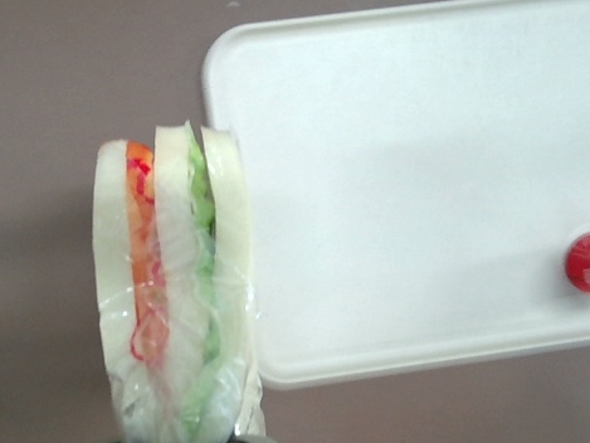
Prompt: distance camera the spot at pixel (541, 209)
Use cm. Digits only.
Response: 39.0

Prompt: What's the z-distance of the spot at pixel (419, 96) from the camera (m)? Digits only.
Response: 0.364

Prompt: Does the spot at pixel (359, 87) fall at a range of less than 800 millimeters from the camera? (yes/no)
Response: Yes

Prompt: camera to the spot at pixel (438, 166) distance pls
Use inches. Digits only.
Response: 14.7

